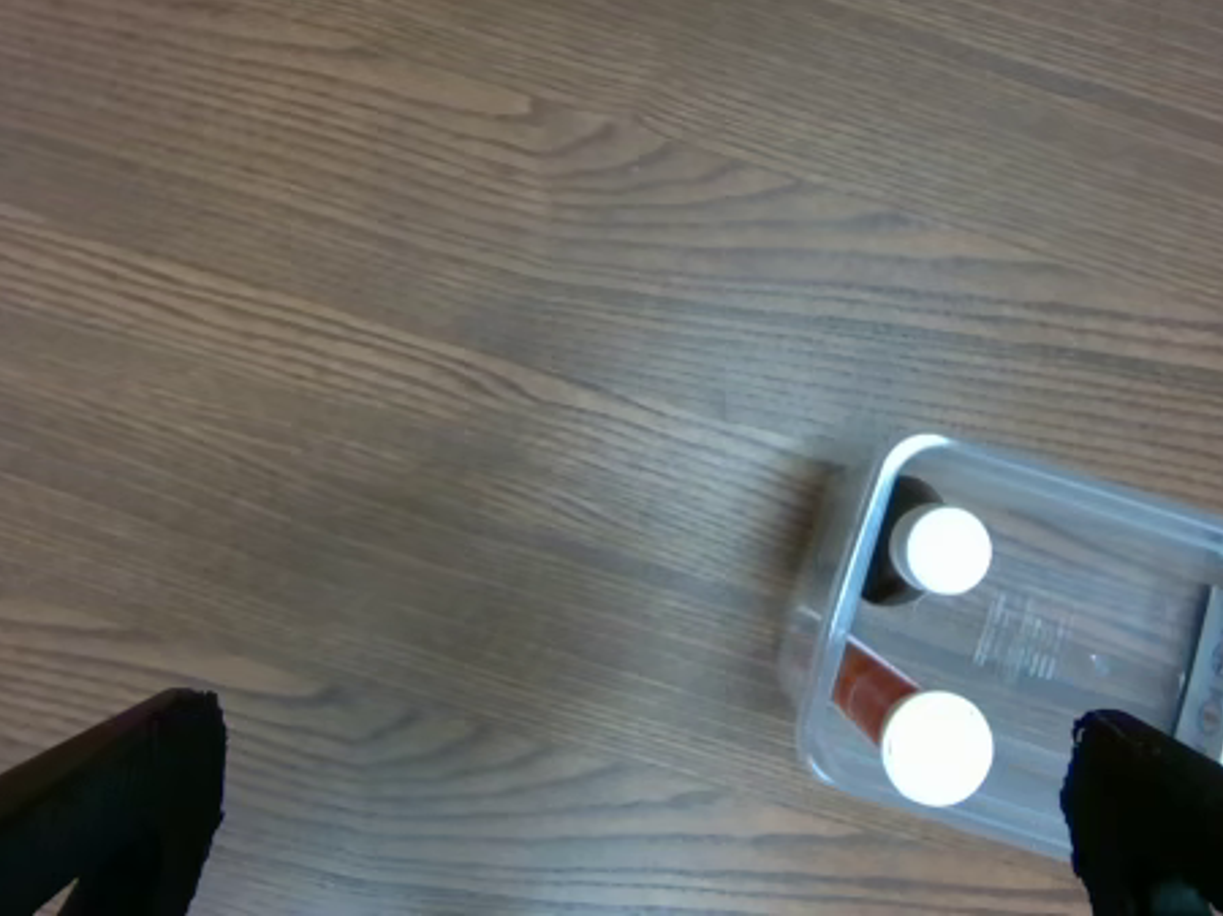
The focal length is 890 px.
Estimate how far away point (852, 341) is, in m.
0.415
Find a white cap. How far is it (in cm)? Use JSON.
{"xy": [938, 740], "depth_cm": 26.6}
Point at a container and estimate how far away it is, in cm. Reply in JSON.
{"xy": [1102, 618], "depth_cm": 41.6}
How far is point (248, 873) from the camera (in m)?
0.386
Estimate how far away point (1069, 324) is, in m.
0.423
